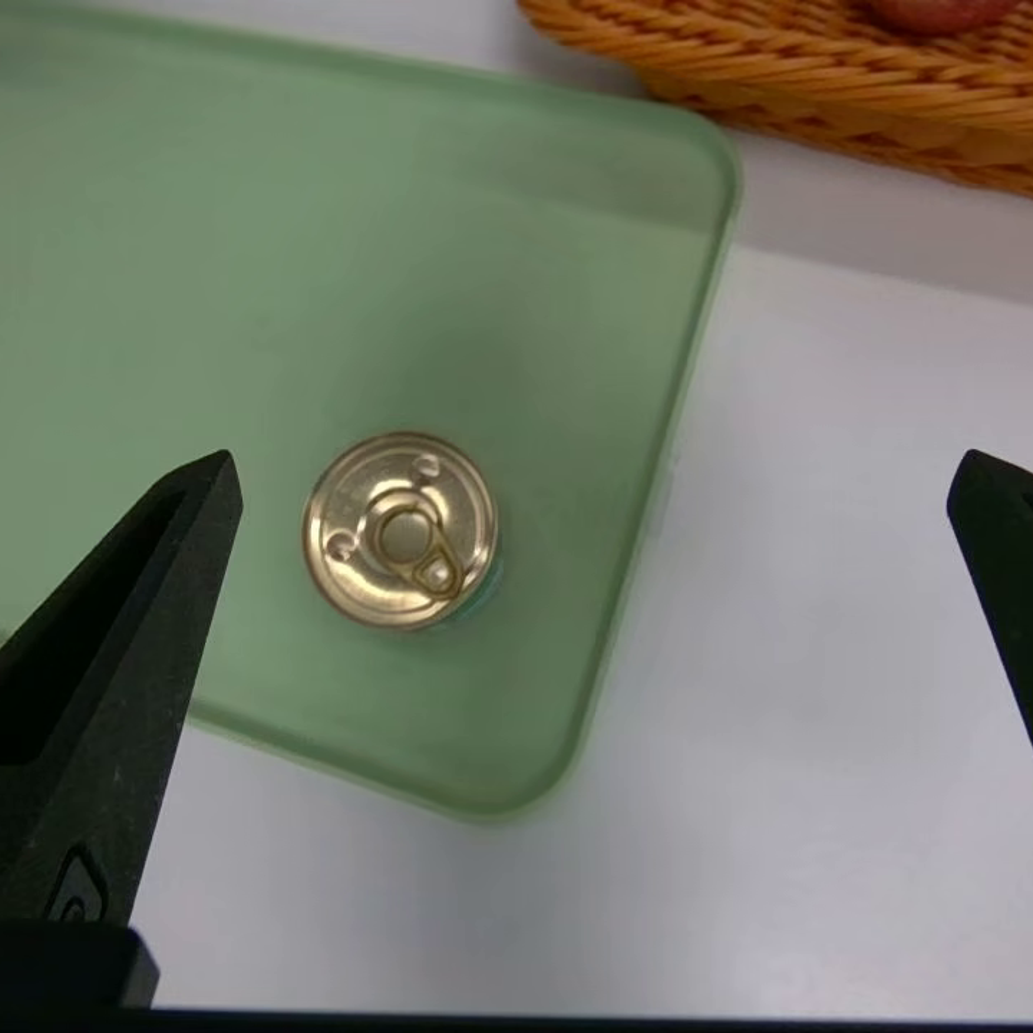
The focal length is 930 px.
(1) The can — how wide is it in reality (cm)? No need to be exact.
Solution: Around 7 centimeters across.
(2) In terms of distance to the camera, which is greater: the green tray or the can?
Solution: My answer is the green tray.
